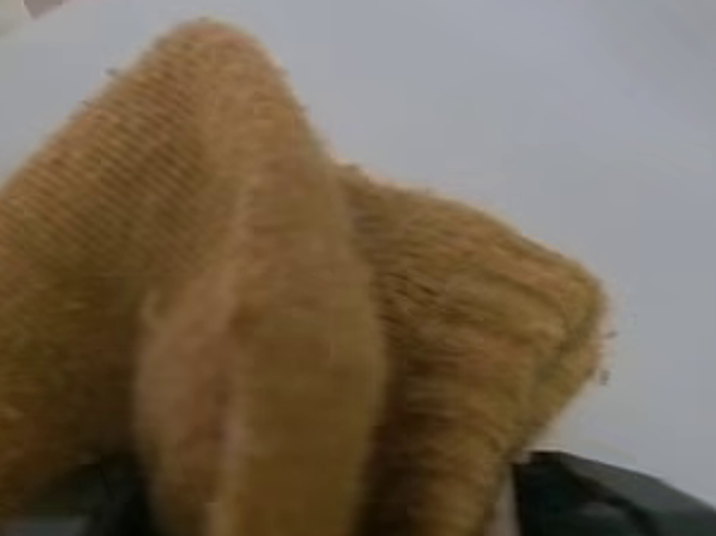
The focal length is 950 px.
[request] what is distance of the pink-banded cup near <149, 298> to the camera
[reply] Pink-banded cup not found.
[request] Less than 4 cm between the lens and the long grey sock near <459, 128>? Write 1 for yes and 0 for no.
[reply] Not in view.
